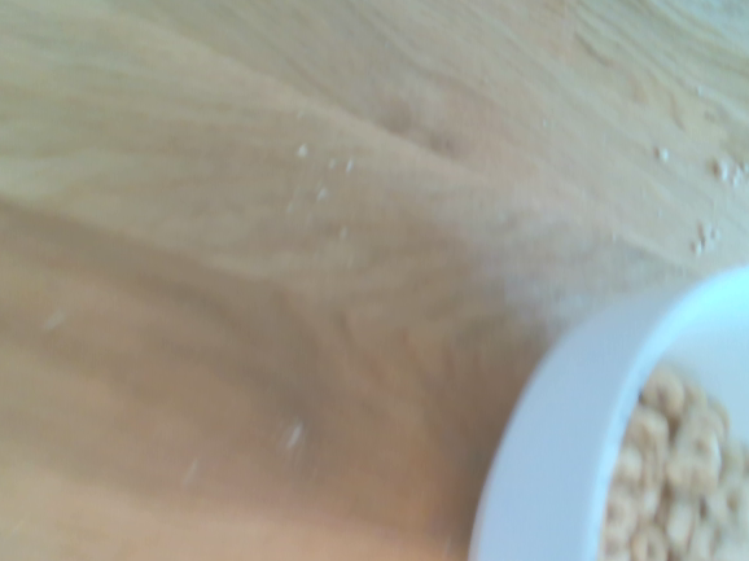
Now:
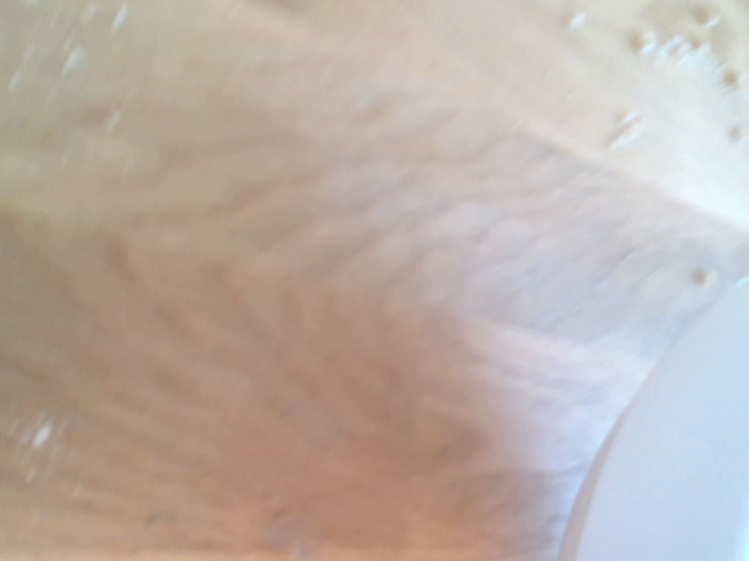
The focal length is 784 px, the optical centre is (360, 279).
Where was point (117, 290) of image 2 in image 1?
[341, 343]
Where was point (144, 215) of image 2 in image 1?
[358, 294]
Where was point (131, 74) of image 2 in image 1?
[354, 202]
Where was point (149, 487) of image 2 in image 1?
[356, 477]
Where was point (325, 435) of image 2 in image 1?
[470, 456]
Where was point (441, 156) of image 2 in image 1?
[556, 257]
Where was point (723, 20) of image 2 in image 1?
out of view
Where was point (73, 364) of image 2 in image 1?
[314, 389]
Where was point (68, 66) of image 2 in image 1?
[318, 198]
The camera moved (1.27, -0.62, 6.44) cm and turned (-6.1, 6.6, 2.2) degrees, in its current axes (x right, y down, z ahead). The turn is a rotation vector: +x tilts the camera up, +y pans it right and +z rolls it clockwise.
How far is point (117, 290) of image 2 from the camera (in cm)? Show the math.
In image 1: (341, 343)
Lens distortion: small
Without the rotation = (341, 343) rotated by (6.1, -6.6, -2.2) degrees = (251, 262)
Disparity in x = 251 - 117 = 134 px
Pixels from centre = 251 - 360 = -109 px
Depth = (focal length × move right - pixels from centre × move ahead) / disparity = (784 × 1.27 - (-109) × 6.44) / 134 = (995.68 - (-701.96)) / 134 = 1697.64 / 134 = 12.7 cm
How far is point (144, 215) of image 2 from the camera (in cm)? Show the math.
In image 1: (358, 294)
Lens distortion: small
Without the rotation = (358, 294) rotated by (6.1, -6.6, -2.2) degrees = (266, 212)
Disparity in x = 266 - 144 = 122 px
Pixels from centre = 266 - 360 = -94 px
Depth = (focal length × move right - pixels from centre × move ahead) / disparity = (784 × 1.27 - (-94) × 6.44) / 122 = (995.68 - (-605.36)) / 122 = 1601.04 / 122 = 13.1 cm
